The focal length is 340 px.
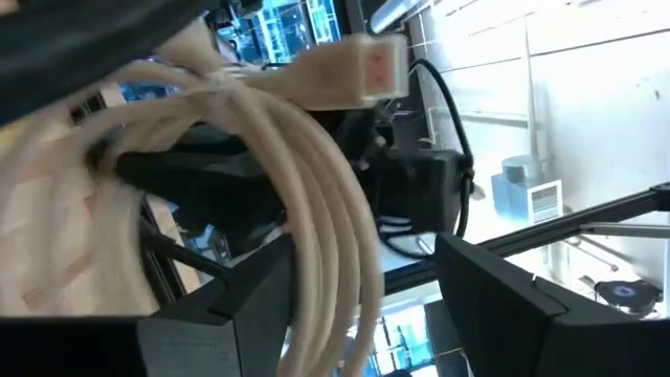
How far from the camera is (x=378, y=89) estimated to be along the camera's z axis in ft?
0.373

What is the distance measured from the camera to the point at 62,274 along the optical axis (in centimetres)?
41.4

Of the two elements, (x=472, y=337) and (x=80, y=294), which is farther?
(x=80, y=294)

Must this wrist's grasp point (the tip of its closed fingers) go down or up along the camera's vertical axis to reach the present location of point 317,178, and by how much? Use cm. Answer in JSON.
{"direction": "up", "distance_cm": 2.4}

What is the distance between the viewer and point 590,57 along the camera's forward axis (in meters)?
2.553

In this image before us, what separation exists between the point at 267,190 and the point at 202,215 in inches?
1.48

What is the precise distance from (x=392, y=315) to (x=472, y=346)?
512.1 centimetres

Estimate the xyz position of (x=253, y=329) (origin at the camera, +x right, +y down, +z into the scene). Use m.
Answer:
(-0.017, 0.028, 0.068)

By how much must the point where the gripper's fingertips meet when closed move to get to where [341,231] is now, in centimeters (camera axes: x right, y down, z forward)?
(-0.9, -0.6, 0.5)

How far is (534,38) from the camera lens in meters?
3.020

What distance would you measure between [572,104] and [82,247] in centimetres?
337.5

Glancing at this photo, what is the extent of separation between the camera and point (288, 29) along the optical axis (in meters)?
4.298

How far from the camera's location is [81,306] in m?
0.430

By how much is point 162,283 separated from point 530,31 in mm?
3581

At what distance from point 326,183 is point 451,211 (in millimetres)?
163

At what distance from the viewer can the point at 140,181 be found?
0.156 m

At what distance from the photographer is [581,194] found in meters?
2.898

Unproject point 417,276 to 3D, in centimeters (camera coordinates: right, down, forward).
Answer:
(15.4, 16.4, 65.3)

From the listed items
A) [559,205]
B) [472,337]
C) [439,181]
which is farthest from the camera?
[559,205]

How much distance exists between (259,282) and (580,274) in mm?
3950

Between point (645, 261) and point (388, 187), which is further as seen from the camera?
point (645, 261)

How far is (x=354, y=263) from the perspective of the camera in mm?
115

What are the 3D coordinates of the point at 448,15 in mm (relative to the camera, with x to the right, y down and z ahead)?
(1412, -2239, 4265)

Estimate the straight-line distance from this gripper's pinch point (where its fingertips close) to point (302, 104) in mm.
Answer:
57

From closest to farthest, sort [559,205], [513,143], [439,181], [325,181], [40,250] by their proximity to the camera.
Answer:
[325,181], [439,181], [40,250], [559,205], [513,143]

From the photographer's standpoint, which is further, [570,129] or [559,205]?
[559,205]

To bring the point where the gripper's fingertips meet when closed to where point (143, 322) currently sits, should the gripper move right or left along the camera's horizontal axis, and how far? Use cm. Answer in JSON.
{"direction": "left", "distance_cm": 3.0}
